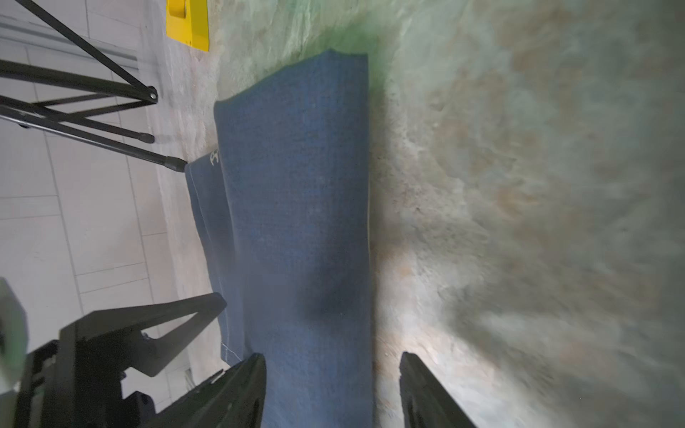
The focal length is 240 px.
Input: Would the small yellow block at (193, 29) be close enough for the gripper if its fingertips can move just 18 centimeters?
Output: no
Input: is the small yellow block at (193, 29) down or up from the cloth at (279, 190) in the photo? one word answer
Output: up
Input: To line up with the gripper, should the cloth at (279, 190) travel right or left across the picture?
Output: right
Input: Does a 7 centimeters forward stroke of the gripper carry the fingertips past the cloth at (279, 190)?
Output: yes
